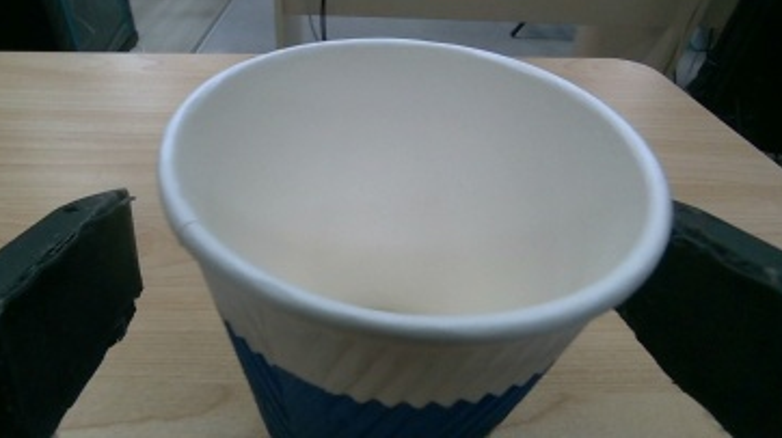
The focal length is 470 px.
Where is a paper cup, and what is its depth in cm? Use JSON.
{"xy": [413, 277], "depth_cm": 13.0}
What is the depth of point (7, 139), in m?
0.242
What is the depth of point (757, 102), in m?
1.037
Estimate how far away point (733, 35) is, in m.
0.998
